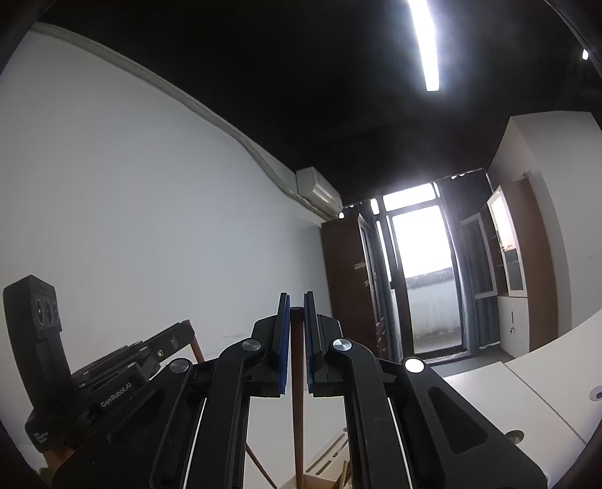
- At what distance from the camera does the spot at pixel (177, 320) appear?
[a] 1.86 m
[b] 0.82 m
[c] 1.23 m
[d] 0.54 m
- b
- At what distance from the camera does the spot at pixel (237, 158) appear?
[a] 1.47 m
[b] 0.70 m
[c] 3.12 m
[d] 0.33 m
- a
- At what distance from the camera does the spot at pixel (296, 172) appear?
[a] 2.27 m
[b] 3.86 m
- a
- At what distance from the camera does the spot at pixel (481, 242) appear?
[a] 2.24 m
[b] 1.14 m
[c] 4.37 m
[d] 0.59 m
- a
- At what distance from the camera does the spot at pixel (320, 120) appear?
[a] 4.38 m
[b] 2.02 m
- b
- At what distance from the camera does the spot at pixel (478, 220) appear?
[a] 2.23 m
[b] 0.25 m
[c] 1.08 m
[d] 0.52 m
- a
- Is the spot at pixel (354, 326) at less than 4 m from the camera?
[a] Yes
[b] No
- a
